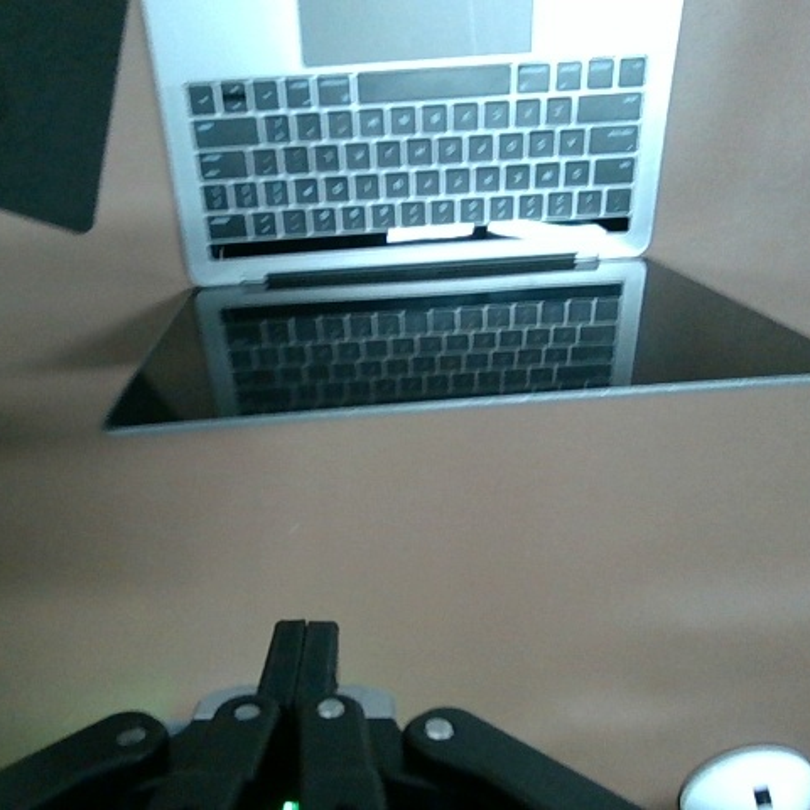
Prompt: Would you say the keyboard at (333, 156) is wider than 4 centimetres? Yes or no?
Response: Yes.

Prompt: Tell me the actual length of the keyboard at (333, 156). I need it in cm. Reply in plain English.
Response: I'd say 27.0 centimetres.

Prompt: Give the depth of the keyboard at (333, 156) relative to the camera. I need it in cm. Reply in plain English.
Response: The camera is 39.7 centimetres from the keyboard at (333, 156).

